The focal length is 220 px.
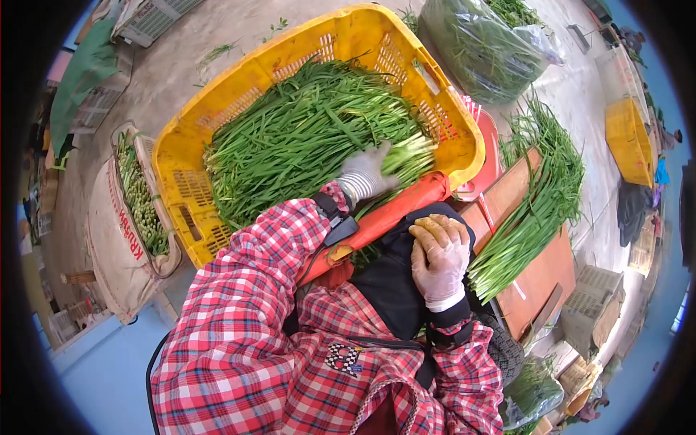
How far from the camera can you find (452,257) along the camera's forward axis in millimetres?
271

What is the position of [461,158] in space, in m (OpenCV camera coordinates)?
(0.239, -0.130, 0.459)

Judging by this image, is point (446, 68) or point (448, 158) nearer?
point (448, 158)

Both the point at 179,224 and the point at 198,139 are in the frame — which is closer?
the point at 179,224

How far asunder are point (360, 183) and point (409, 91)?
0.320 metres

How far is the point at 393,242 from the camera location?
361 mm

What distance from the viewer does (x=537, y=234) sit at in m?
0.432

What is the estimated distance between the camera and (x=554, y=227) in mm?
460

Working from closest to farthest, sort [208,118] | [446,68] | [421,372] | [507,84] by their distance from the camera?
1. [421,372]
2. [208,118]
3. [507,84]
4. [446,68]

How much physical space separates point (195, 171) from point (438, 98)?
67.2 cm

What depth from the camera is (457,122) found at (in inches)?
16.41

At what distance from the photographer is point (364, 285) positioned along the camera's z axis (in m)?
0.365

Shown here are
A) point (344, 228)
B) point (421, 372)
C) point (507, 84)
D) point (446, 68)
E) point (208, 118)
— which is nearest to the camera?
point (421, 372)

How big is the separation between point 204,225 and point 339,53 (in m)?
0.598

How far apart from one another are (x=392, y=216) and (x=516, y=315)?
54.9 cm

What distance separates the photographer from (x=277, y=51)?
378mm

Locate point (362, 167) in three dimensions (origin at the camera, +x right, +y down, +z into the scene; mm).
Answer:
(10, -90, 417)

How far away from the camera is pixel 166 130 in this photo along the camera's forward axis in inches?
14.11

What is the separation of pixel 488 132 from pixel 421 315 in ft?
1.956

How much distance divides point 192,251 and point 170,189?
163 mm

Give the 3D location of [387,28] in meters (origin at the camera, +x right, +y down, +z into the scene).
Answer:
(0.072, -0.443, 0.387)

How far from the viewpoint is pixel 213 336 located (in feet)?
0.463

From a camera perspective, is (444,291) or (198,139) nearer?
(444,291)
